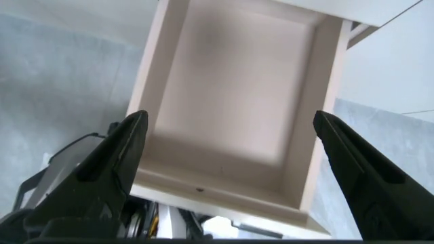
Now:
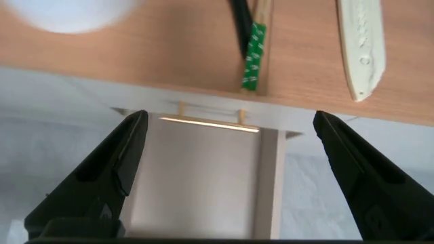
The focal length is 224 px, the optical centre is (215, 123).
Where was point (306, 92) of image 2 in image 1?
out of view
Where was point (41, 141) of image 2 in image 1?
[70, 57]
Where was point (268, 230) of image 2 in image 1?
[311, 145]
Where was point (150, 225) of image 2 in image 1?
[175, 132]
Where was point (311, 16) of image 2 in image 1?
out of view
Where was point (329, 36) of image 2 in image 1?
out of view
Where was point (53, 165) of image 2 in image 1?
[80, 83]
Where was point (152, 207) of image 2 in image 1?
[179, 114]
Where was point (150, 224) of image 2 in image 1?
[176, 131]
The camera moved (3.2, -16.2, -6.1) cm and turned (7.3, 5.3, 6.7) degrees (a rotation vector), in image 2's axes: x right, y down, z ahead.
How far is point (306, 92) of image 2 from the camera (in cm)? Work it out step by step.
Same point in image 1: out of view, so can't triangulate
Depth: about 24.5 cm
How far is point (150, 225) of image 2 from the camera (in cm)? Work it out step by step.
Same point in image 1: (175, 132)
Lens distortion: small
Without the rotation = (175, 132) rotated by (-7.3, -5.3, -6.7) degrees = (156, 167)
Disparity in y = 167 - 225 = -58 px
Pixels from centre = 167 - 123 = 44 px
Depth = (focal length * move down - pixels from centre * move ahead) / disparity = (224 * (-16.2) - 44 * (-6.1)) / (-58) = (-3628.8 - (-268.4)) / (-58) = -3360.4 / (-58) = 57.9 cm
